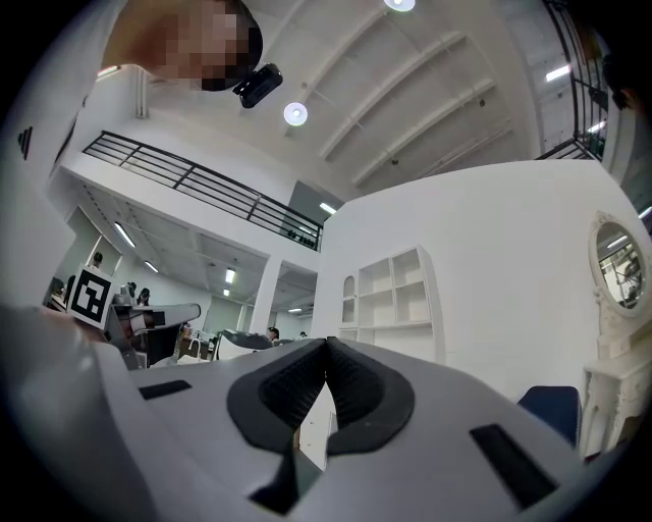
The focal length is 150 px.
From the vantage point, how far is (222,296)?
5695 mm

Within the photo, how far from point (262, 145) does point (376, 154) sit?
139.47 inches

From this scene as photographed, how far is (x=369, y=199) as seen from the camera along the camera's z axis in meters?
2.433

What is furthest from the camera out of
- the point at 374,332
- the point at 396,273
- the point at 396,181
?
the point at 396,181

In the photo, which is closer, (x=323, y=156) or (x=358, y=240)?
(x=358, y=240)

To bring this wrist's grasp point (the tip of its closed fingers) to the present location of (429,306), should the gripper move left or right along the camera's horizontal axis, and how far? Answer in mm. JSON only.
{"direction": "right", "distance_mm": 725}

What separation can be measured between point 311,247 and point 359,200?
1.430 m

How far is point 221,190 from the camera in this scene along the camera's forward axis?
2.537m

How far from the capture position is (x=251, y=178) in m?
3.066

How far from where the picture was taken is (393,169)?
4.559 meters

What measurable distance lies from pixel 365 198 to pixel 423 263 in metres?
1.830

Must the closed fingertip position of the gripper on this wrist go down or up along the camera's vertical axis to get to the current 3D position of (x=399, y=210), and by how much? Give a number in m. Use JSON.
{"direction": "up", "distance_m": 0.707}

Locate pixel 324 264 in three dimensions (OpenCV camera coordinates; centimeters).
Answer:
(-5.9, 5.1, 284.3)

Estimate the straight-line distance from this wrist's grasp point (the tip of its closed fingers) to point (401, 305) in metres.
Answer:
1.326

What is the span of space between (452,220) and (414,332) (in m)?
1.095

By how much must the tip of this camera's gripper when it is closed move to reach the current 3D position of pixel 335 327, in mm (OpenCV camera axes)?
(115, 840, 1882)

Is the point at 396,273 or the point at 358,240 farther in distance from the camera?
the point at 358,240

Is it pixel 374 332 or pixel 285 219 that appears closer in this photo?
pixel 374 332

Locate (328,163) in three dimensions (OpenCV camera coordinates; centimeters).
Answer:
(3.1, -342.0, 482.9)

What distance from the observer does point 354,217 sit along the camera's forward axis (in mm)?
2609

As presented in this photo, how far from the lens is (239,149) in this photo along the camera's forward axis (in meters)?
3.062

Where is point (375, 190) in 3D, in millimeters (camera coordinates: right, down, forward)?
(1799, -2705, 5360)

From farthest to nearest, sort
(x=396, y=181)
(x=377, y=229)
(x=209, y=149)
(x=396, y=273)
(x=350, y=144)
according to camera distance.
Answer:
(x=396, y=181) → (x=350, y=144) → (x=209, y=149) → (x=377, y=229) → (x=396, y=273)

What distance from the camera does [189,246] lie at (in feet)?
8.435

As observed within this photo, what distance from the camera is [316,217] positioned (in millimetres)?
5387

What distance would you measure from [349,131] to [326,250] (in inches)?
154.04

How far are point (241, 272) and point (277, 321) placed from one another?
3.884 meters
